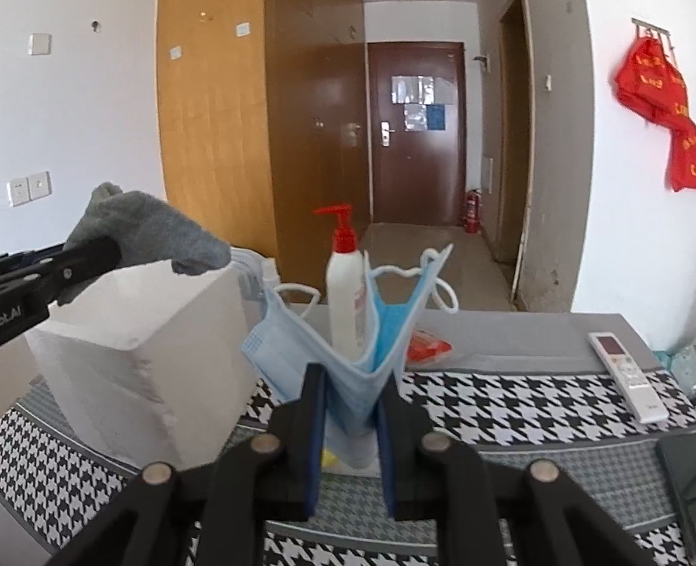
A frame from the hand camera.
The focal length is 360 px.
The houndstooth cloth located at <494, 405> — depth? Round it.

14 inches

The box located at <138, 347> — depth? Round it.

8 inches

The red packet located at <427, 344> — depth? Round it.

17 inches

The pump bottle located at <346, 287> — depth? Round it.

16 inches

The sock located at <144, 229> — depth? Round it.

7 inches

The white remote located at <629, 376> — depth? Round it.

13 inches

